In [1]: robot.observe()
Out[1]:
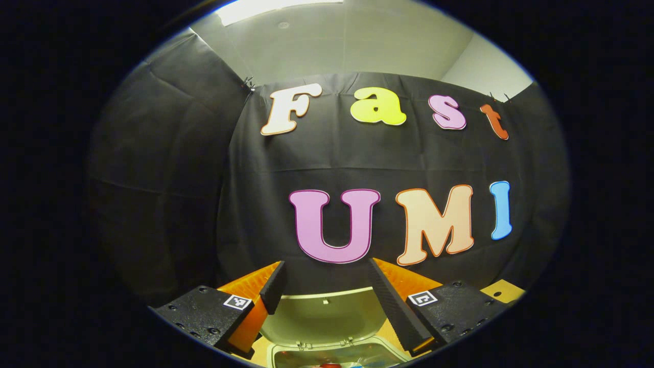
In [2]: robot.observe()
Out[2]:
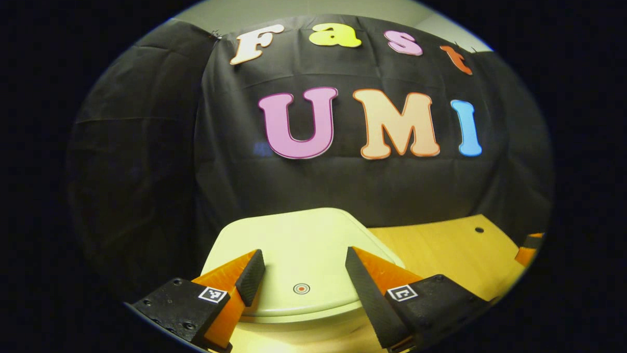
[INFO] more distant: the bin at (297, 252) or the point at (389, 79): the point at (389, 79)
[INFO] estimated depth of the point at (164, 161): 17 inches
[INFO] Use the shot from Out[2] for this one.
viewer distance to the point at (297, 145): 24 inches
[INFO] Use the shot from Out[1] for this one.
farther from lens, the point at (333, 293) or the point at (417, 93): the point at (417, 93)
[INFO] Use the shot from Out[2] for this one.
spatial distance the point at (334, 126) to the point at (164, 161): 26 inches
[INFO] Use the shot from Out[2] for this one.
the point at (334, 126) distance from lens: 22 inches
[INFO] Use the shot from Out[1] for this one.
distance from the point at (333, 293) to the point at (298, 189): 18 inches
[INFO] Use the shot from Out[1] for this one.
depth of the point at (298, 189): 22 inches
